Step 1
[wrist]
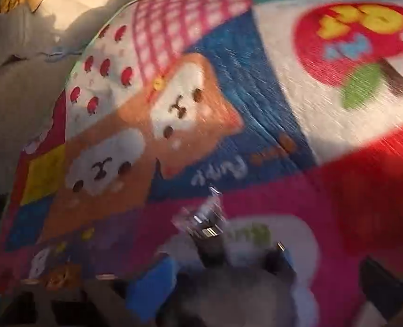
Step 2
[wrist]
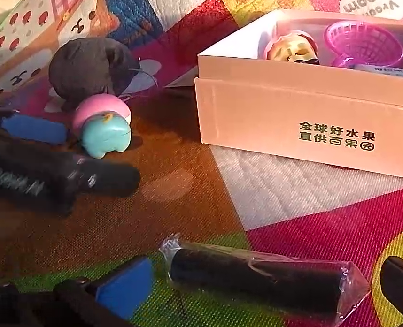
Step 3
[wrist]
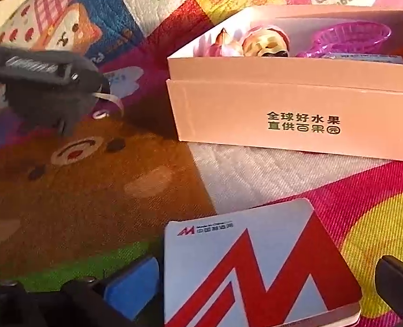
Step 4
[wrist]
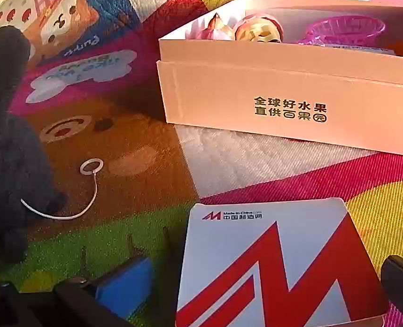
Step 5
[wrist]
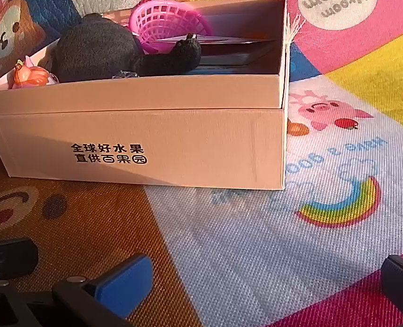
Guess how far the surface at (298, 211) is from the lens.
Its depth is about 18.1 centimeters.
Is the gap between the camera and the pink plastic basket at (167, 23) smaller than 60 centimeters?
yep
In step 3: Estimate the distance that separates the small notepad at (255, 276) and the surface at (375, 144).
Looks like 12.8 centimeters.
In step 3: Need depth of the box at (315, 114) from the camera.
21.8 centimeters.
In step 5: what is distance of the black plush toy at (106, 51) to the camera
Roughly 24.2 centimeters from the viewpoint.
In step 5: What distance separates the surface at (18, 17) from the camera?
46.4 centimeters.
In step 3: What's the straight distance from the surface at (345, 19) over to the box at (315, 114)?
My estimate is 19.6 centimeters.
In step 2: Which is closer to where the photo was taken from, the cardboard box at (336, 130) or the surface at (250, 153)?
It's the cardboard box at (336, 130).
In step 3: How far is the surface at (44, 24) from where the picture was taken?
Roughly 62.9 centimeters.
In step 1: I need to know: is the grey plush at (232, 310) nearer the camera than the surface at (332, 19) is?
yep
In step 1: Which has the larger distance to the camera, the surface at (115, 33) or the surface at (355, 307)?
Farther: the surface at (115, 33)
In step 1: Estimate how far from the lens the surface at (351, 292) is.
Maybe 23.9 centimeters.
